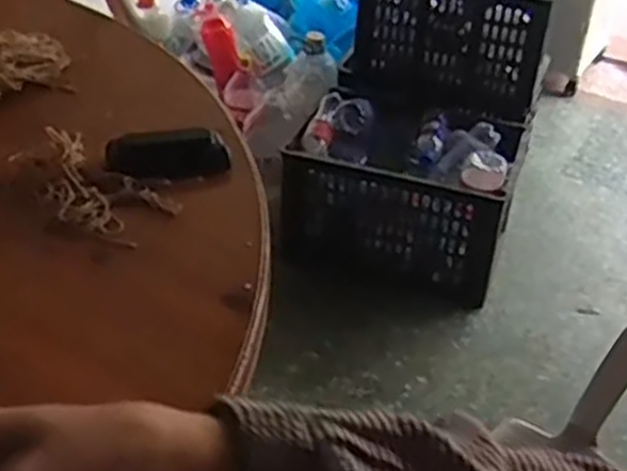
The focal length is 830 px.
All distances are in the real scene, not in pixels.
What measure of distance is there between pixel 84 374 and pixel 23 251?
145 mm

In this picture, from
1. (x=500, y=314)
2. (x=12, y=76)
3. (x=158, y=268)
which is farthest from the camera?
(x=500, y=314)

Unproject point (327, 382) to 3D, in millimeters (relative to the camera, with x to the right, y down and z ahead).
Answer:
(29, 284, 1579)

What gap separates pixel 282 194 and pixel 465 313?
1.584ft

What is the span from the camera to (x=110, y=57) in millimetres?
942

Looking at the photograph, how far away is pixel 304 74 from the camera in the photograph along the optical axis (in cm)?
204.4

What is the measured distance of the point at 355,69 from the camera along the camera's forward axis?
2.001 m

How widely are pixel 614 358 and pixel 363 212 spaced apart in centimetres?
94.0

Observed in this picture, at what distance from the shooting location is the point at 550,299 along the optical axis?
1.843m

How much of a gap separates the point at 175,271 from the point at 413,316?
133.4 cm

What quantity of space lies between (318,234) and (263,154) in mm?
222

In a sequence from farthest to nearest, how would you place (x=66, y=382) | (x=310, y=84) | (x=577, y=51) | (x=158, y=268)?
(x=577, y=51)
(x=310, y=84)
(x=158, y=268)
(x=66, y=382)

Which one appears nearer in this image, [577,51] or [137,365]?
[137,365]

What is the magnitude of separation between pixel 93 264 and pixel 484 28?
1.399 metres

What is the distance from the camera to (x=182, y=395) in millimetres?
538

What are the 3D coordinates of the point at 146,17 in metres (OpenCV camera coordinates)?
(-0.350, -0.459, 1.795)

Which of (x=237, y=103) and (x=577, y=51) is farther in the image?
(x=577, y=51)

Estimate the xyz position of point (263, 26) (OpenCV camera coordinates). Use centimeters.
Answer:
(-13.8, -59.2, 239.1)

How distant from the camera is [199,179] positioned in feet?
2.451

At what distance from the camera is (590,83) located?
2665 mm

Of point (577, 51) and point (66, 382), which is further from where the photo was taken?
point (577, 51)

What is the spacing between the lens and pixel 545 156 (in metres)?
2.306

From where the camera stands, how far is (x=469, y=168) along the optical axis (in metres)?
1.645
